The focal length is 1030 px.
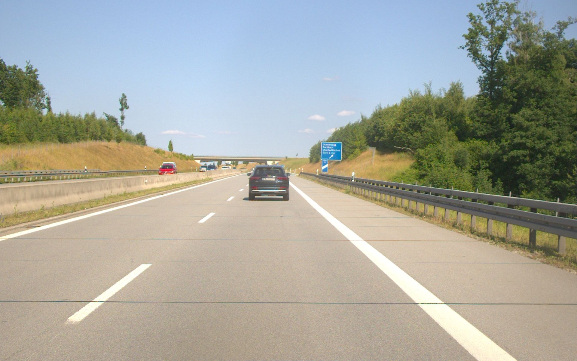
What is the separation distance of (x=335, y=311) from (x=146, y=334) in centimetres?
233

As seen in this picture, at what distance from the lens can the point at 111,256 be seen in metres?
17.0

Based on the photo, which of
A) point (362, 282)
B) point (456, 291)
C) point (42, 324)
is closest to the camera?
point (42, 324)

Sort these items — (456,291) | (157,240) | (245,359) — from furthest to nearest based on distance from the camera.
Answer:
(157,240) > (456,291) > (245,359)

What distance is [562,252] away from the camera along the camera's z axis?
728 inches

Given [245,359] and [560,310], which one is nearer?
[245,359]

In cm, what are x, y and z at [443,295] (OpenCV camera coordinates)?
(189, 141, 1236)

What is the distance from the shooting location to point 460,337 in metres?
9.32

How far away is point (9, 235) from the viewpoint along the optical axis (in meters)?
22.4

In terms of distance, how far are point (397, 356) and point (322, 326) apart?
1479 mm

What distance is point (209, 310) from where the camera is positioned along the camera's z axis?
429 inches

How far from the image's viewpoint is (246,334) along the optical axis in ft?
30.8

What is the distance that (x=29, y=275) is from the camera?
14215mm

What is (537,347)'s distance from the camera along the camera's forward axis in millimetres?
8827

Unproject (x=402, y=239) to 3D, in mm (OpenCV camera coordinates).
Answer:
(2434, 1302, 21609)

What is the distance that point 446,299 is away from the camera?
1195 centimetres

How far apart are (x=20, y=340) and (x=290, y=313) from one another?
2923 mm

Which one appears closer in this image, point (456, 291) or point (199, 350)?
point (199, 350)

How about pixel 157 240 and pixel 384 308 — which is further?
pixel 157 240

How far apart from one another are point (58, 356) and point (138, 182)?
4559cm

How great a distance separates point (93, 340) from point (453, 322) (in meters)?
3.54

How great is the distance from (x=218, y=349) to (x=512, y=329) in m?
2.96

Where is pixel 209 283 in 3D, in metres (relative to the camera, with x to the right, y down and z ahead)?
(-0.99, 1.37, 13.31)
